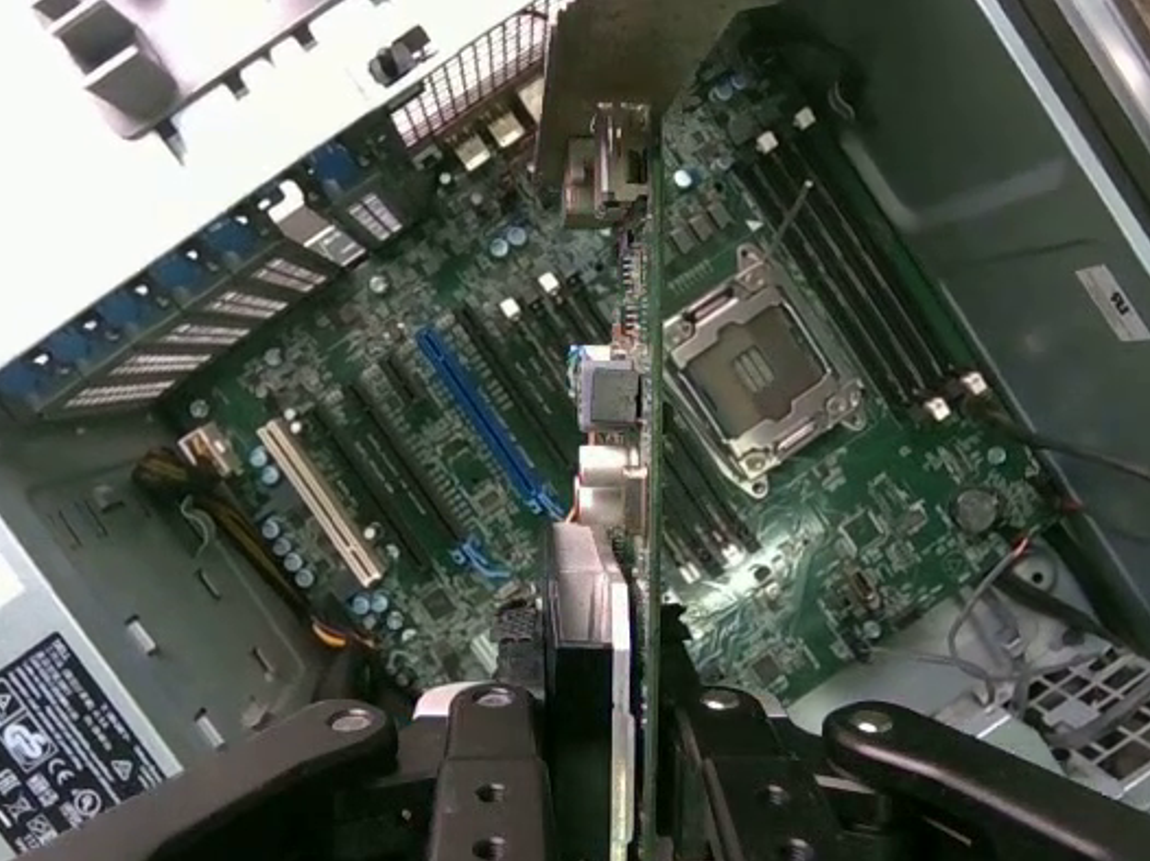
gripper aperture needed for the CPU socket?
A. 3.0 in
B. 17.4 in
C. 5.4 in
D. 9.7 in
A.

At what distance from the camera does the CPU socket appear?
A. 15.6 in
B. 8.8 in
C. 5.0 in
A.

